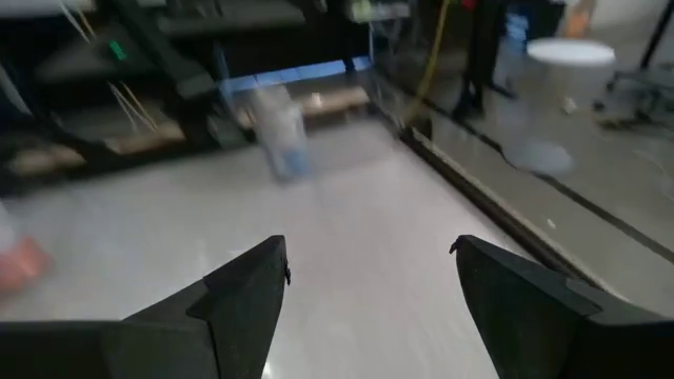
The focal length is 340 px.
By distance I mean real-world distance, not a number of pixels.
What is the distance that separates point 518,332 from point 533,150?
263.6 centimetres

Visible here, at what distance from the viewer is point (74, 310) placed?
1.268ft

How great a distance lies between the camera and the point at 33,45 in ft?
7.986

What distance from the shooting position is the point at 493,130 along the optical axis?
263.2cm

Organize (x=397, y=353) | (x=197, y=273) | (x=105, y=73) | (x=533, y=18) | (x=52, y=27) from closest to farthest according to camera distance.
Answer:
(x=397, y=353), (x=197, y=273), (x=105, y=73), (x=52, y=27), (x=533, y=18)

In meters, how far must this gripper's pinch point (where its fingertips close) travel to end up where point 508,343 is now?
0.044

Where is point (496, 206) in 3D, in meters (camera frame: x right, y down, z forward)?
(0.214, 0.020, 0.476)

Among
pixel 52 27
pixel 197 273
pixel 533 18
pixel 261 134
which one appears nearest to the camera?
pixel 197 273

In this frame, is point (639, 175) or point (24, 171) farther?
point (639, 175)

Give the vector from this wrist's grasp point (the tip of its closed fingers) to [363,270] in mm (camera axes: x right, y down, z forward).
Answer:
(15, 74, 302)

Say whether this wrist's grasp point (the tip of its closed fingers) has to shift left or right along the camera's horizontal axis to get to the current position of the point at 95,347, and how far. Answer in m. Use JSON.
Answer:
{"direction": "left", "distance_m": 0.037}

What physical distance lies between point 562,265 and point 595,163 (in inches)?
89.59

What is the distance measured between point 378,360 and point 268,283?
0.275 meters

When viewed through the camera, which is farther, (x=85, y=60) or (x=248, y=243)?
(x=85, y=60)

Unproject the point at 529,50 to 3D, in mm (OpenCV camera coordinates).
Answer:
(1039, -794, 1895)

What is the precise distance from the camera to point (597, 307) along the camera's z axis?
61mm

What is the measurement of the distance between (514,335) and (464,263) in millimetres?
26

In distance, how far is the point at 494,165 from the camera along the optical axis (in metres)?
2.220

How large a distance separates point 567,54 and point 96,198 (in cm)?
212.1

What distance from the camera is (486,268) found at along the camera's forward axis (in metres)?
0.087

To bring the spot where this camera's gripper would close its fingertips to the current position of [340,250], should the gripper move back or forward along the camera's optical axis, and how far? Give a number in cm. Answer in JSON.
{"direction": "forward", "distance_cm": 33.2}

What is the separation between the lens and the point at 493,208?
0.472m

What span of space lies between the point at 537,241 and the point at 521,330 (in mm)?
392

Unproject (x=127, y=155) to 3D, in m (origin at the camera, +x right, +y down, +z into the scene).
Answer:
(-0.403, -0.070, 0.641)

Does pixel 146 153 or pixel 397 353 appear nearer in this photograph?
pixel 397 353

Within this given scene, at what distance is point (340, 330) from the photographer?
0.349 metres

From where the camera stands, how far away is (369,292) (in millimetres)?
385
